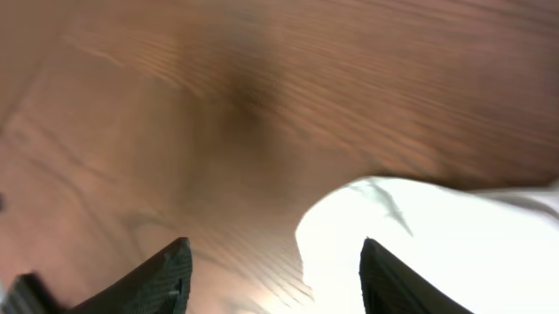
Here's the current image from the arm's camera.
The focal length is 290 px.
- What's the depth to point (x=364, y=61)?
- 13.9 in
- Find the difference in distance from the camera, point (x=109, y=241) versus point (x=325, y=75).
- 2.3 in
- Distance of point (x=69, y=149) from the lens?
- 20.8 in
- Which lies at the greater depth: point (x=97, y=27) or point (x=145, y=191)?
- Point (x=97, y=27)
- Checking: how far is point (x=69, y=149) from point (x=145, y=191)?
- 8.9 in
